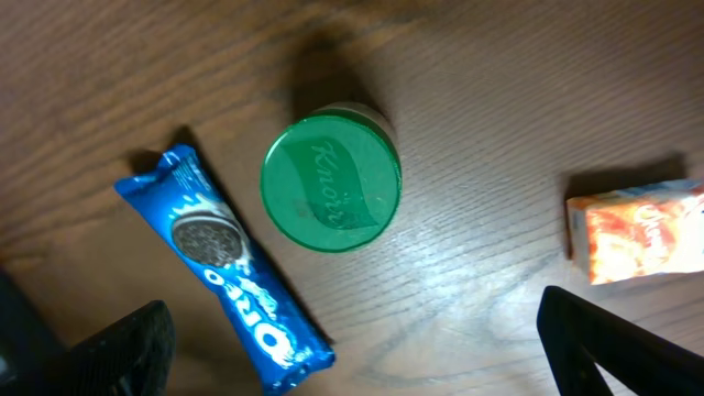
is it lined up with the green lid @ (331, 169) within 0.75 cm or not
Answer yes or no.
No
How far off is the blue Oreo pack @ (172, 194) from the hand's fingertips? No need to be exact.
19 cm
Would you say the orange-and-white packet @ (636, 226) is left or right of the gripper?
Right
How much farther forward along the gripper's pointing direction is the orange-and-white packet @ (636, 226) than the fingertips? No need to be exact.
11 cm
